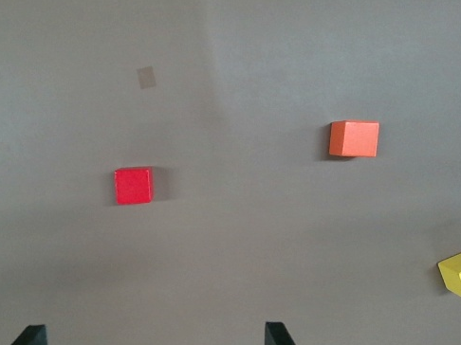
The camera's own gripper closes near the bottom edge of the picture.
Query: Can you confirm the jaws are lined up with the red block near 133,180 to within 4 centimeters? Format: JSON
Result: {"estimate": false}
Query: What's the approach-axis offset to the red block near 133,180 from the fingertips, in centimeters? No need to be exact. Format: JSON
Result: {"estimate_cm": 36}
